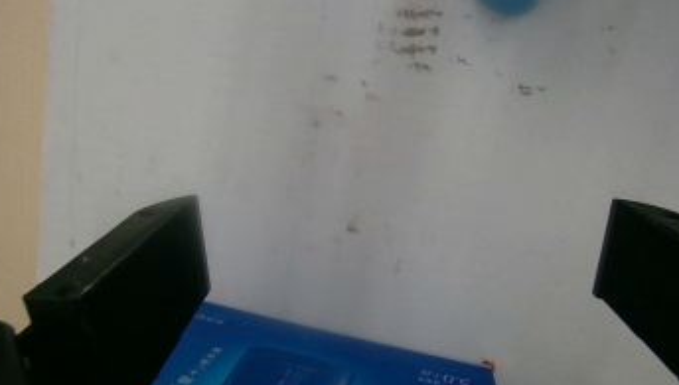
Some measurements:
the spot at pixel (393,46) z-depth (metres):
0.277
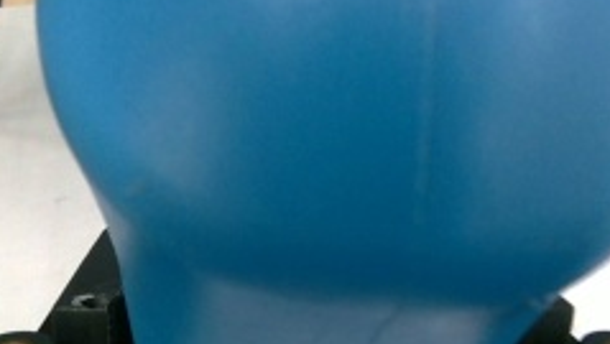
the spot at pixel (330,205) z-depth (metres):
0.041
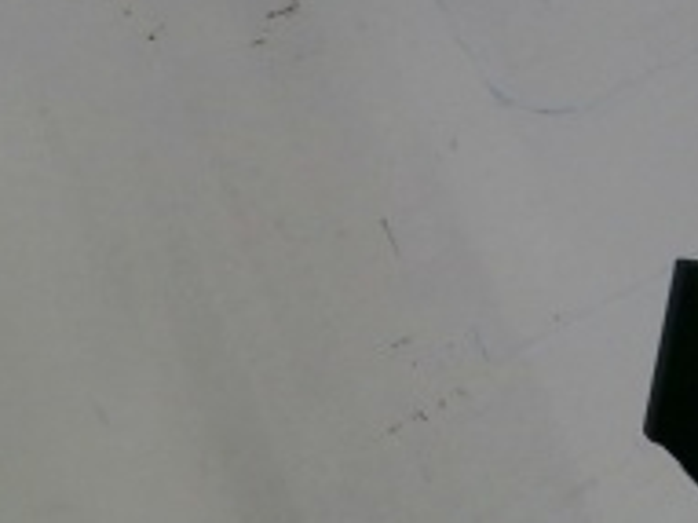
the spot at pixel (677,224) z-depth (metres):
0.337
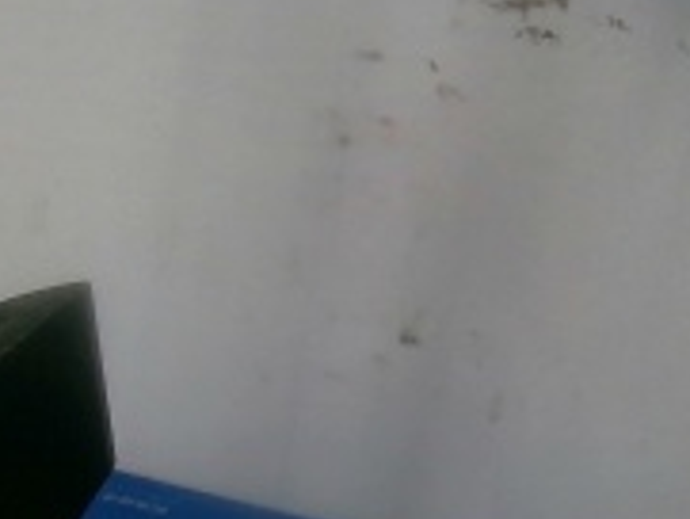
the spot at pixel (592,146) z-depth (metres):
0.283
